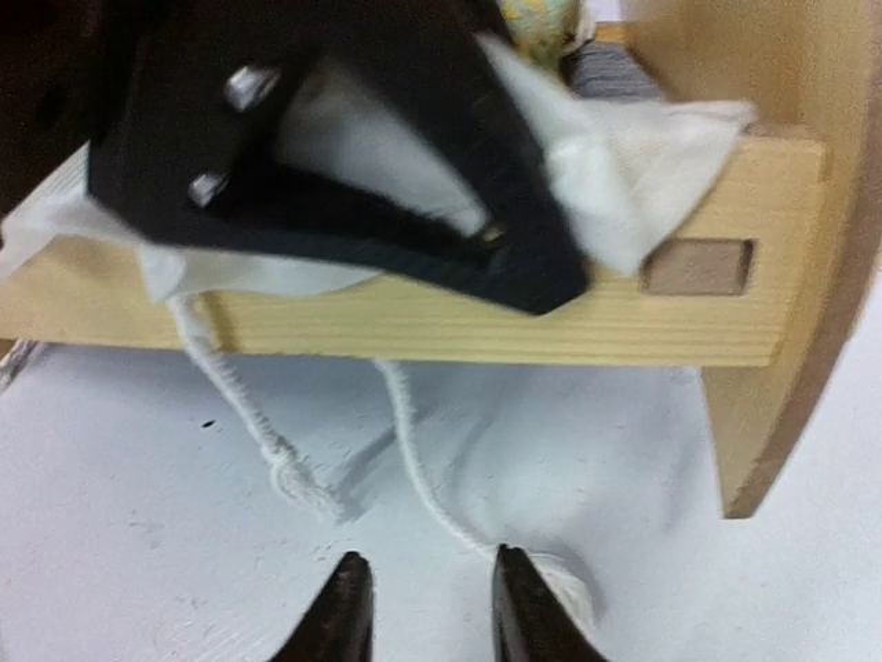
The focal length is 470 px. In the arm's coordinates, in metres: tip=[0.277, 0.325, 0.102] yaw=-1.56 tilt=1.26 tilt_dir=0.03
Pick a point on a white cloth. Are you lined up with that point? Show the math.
White cloth: at (631, 166)
Spot straight below the gripper: (450, 641)
Gap right in the picture ~ 0.036 m
Gap up in the picture ~ 0.035 m
Picture right, in the arm's axes = (cos(yaw), sin(yaw)) = (cos(-1.56), sin(-1.56)) = (0.011, -1.000)
Picture up, in the arm's axes = (-sin(yaw), cos(yaw)) = (1.000, 0.011)
Move = gap right * picture right + gap up * picture up = 0.036 * (0.011, -1.000) + 0.035 * (1.000, 0.011) = (0.035, -0.036) m
Goal = tip + move = (0.277, 0.325) + (0.035, -0.036) = (0.312, 0.289) m
Distance to move = sqrt(0.035**2 + (-0.036)**2) = 0.050 m
Lined up (within 0.02 m)? 0.050 >= 0.02, so no
